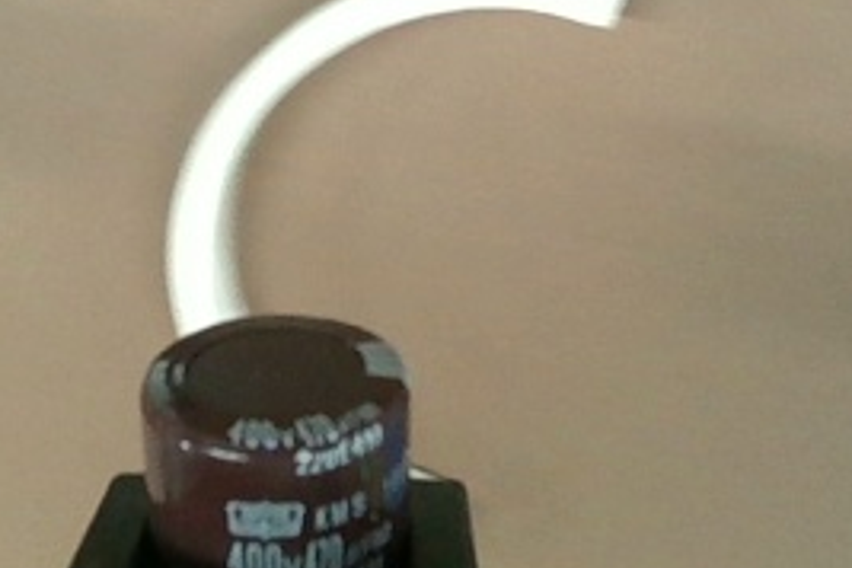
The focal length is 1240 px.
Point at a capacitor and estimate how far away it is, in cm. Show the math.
Position in the image: (276, 413)
Endpoints: (162, 556), (408, 553)
Size in pixels = sqrt((408 - 162)**2 + (556 - 553)**2) = 246 px
Physical size ~ 2.7 cm
Depth = focal length * physical size / size in pixels = 1240 * 2.7 / 246 = 13.6 cm
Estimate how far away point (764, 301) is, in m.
0.332
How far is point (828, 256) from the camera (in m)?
0.325
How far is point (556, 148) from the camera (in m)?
0.328
